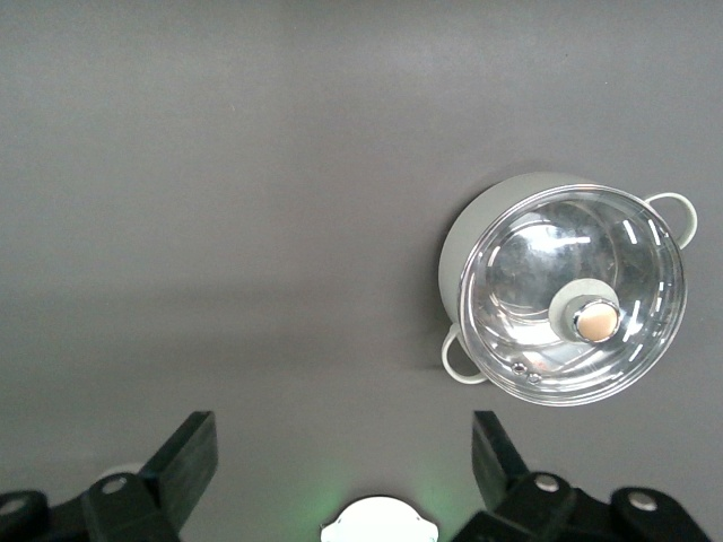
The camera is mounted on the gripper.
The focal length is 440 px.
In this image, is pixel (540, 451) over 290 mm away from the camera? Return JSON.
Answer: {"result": true}
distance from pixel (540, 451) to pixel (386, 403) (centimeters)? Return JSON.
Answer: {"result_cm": 25.4}
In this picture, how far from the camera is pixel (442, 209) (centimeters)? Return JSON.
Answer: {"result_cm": 56.6}
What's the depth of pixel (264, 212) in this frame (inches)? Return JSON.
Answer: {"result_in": 22.3}
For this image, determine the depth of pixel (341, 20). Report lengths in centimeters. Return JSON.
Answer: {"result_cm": 50.3}
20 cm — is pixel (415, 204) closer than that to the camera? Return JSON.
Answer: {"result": false}
